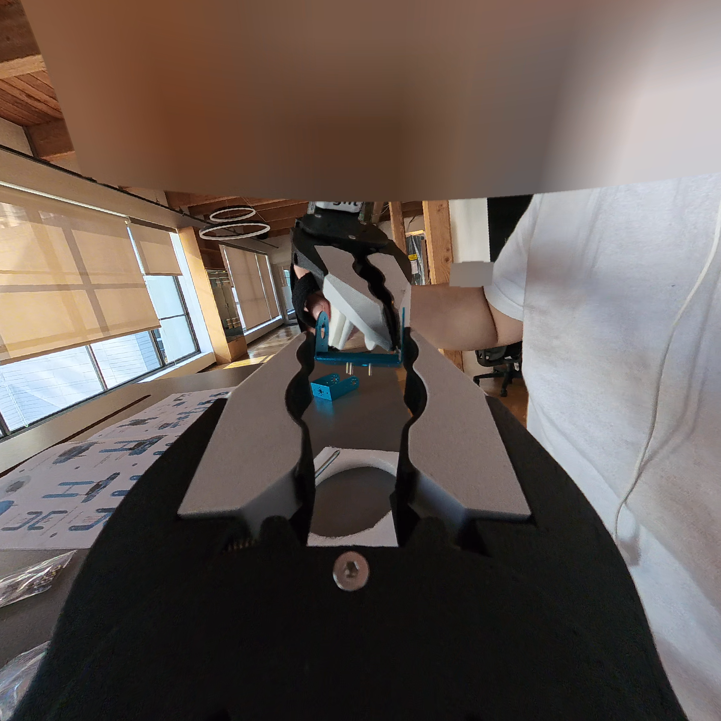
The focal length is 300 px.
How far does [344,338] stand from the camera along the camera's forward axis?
210 mm

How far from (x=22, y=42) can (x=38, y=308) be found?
232.1 cm

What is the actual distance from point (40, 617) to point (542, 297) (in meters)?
0.42

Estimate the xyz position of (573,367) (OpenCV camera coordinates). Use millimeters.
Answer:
(133, 4, 189)

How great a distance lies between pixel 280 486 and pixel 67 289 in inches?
199.59

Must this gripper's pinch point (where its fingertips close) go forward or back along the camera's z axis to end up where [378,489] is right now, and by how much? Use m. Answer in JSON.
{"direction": "forward", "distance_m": 0.121}

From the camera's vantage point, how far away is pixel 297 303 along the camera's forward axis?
21.5 centimetres

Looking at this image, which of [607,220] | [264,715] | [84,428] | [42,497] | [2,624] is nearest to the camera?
[264,715]

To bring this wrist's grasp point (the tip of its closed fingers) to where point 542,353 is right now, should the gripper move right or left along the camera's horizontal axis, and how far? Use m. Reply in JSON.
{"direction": "right", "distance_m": 0.136}

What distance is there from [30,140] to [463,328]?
17.568ft

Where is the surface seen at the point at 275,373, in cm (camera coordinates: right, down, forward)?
(-2.9, 0.5, 10.3)

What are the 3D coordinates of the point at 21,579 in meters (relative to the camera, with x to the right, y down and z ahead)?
(-0.269, 0.174, 0.240)

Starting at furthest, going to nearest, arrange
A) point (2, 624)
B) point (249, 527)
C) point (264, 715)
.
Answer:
1. point (2, 624)
2. point (249, 527)
3. point (264, 715)

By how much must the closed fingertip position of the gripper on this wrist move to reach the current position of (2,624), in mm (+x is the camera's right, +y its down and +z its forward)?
(-243, 194, 53)

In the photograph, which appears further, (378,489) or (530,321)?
(378,489)

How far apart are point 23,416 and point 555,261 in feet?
15.65

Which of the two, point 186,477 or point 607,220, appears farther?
point 607,220

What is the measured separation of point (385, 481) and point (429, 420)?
218mm

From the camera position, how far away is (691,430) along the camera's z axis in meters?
0.12

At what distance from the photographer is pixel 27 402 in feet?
10.61

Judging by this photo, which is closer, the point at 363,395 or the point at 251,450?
the point at 251,450

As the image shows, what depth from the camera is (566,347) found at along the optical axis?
7.80 inches

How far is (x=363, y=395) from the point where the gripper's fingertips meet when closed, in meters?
0.35

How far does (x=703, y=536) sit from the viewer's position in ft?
0.39

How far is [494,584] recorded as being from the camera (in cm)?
4.8

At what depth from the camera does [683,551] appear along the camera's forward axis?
12.5 cm

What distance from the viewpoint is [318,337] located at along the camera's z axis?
15.1 cm
